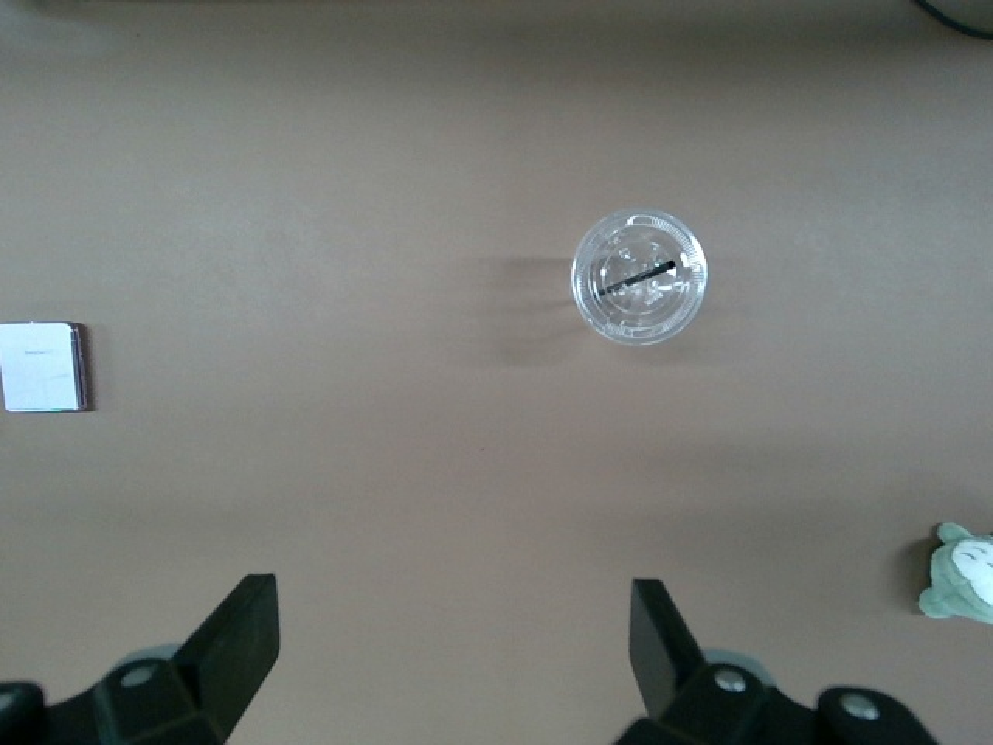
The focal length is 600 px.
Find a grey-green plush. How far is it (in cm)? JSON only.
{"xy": [958, 576], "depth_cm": 54.6}
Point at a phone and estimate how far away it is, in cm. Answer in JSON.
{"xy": [42, 367], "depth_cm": 57.0}
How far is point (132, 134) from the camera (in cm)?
56.7
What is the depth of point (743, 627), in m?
0.605
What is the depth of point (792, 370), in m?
0.580
